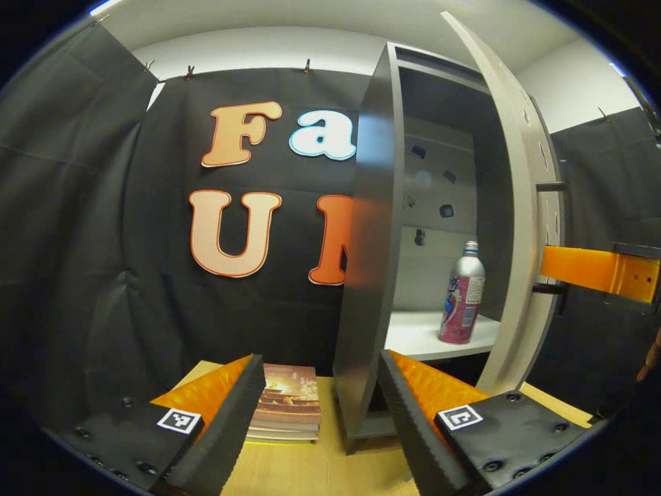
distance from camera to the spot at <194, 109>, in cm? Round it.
74

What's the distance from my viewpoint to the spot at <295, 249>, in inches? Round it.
30

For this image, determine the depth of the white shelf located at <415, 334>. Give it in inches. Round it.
17

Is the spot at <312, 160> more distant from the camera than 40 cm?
Yes.

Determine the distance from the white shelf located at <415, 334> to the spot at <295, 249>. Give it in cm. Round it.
47

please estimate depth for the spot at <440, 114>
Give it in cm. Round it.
55

